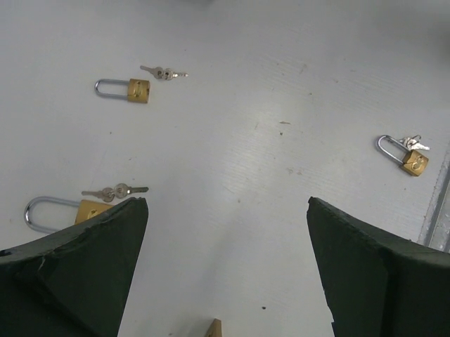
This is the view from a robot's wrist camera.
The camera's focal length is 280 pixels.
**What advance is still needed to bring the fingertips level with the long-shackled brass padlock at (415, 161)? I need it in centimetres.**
Roughly 17.2 centimetres

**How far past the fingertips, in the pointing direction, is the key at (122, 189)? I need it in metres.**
Roughly 0.132 metres

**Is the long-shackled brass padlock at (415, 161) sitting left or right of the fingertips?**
Right

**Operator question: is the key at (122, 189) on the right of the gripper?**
Nope

